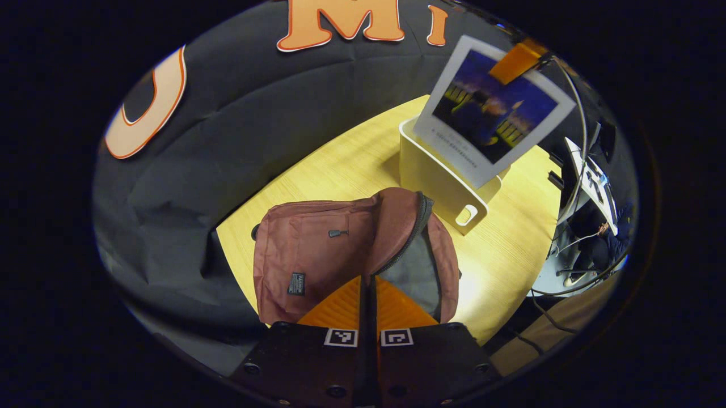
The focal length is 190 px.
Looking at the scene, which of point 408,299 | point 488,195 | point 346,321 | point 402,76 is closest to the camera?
point 346,321

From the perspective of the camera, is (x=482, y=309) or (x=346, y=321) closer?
(x=346, y=321)

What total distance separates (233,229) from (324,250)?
308 millimetres

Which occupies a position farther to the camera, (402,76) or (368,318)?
(402,76)

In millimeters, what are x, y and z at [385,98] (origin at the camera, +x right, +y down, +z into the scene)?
(87, -442, 538)

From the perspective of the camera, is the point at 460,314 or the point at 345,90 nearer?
the point at 460,314

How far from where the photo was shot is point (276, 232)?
336 mm

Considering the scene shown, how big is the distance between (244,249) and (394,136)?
0.594 m

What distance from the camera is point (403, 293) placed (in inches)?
4.48

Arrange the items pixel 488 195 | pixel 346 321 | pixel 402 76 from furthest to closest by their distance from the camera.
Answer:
pixel 402 76 → pixel 488 195 → pixel 346 321

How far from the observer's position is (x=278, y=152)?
419 millimetres

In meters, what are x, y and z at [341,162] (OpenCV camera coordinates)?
(-0.060, -0.149, 0.515)

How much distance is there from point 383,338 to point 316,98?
1.593ft

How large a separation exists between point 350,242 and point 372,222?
5.9cm

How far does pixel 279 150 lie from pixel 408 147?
320 millimetres

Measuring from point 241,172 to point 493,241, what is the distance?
64.8 centimetres

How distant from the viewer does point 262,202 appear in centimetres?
46.0

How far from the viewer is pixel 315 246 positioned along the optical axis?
33.2 cm

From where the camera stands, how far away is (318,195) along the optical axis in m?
0.464

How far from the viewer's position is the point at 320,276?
30.3 centimetres

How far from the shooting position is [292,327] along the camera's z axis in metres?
0.065

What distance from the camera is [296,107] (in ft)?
1.127

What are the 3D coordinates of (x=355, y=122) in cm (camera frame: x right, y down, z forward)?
(-2.0, -32.5, 55.5)
